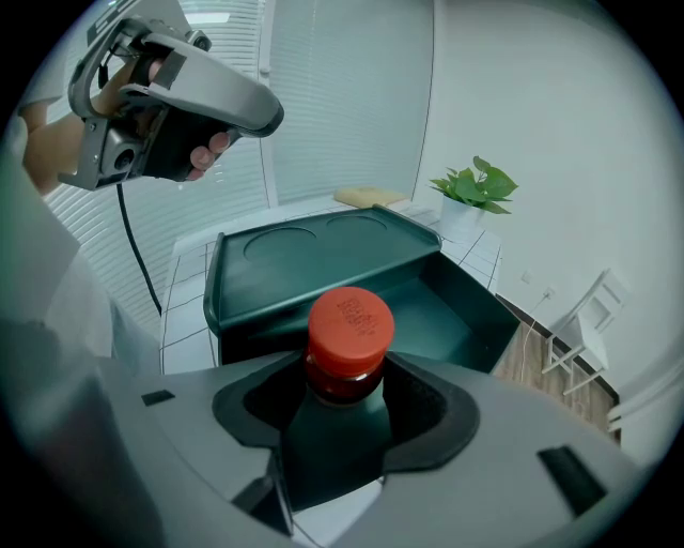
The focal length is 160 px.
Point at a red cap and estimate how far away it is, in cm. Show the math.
Position in the image: (350, 320)
Endpoints: (309, 332), (392, 332)
Size in pixels = 392 - 309 = 83 px
Real size ≈ 3.6 cm
Depth = focal length * real size / size in pixels = 160 * 3.6 / 83 = 6.9 cm
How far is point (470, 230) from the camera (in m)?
0.32
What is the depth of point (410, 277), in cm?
21.8
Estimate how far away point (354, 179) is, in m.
0.70
